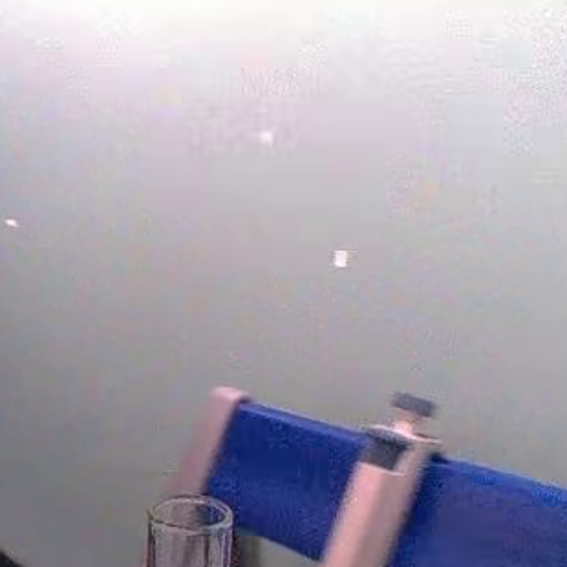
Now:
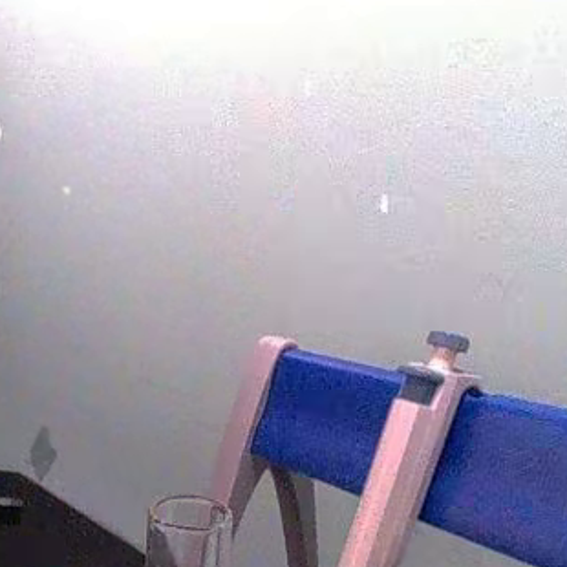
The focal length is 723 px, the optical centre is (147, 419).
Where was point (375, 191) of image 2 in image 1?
[332, 246]
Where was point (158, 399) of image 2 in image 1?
[97, 443]
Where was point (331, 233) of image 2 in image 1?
[286, 284]
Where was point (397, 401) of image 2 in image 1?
[360, 463]
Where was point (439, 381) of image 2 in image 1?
[404, 445]
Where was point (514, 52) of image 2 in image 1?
[474, 119]
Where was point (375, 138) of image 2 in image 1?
[334, 193]
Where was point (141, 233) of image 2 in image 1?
[88, 271]
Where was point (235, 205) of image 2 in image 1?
[187, 250]
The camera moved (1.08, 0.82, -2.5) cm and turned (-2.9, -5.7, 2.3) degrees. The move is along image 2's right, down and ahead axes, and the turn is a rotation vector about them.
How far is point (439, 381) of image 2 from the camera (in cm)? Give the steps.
Match in image 1: (404, 445)
Lens distortion: small
Corrected for the turn = (404, 445) rotated by (2.9, 5.7, -2.3) degrees = (488, 396)
Disparity in x = 488 − 439 = 49 px
Pixels from centre = 488 − 147 = 341 px
Depth = (focal length × move right − pixels from centre × move ahead) / disparity = (723 × 1.08 − 341 × (-2.5)) / 49 = (780.84 − (-852.5)) / 49 = 1633.34 / 49 = 33.3 cm
